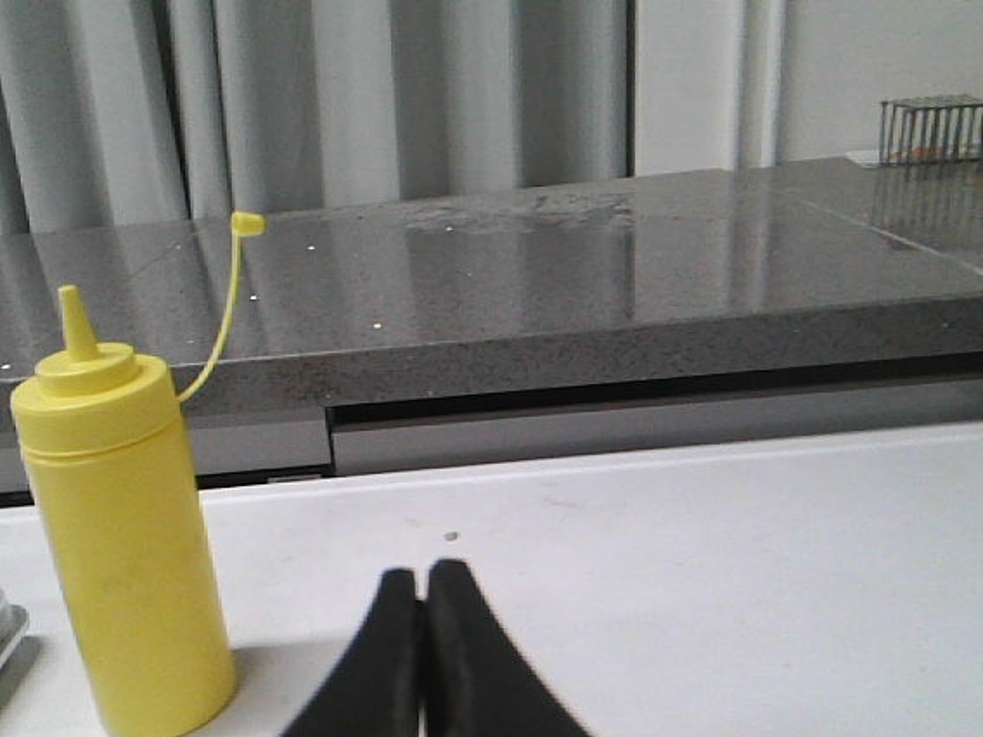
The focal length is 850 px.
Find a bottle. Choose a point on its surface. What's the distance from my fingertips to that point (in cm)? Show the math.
Where the fingertips would meet: at (445, 629), depth ≈ 11.7 cm
Bottle: at (96, 414), depth ≈ 32.2 cm
Forward = object depth - fingertip depth = 32.2 - 11.7 = 20.5 cm
Right of the fingertips ≈ -12.6 cm
Down from the fingertips ≈ -2.5 cm
Distance = √(forward² + right² + down²) = √(20.5² + (-12.6)² + (-2.5)²) = 24.2 cm
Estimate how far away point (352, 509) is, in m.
0.565
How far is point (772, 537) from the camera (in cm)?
48.4
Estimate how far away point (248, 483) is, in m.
0.627
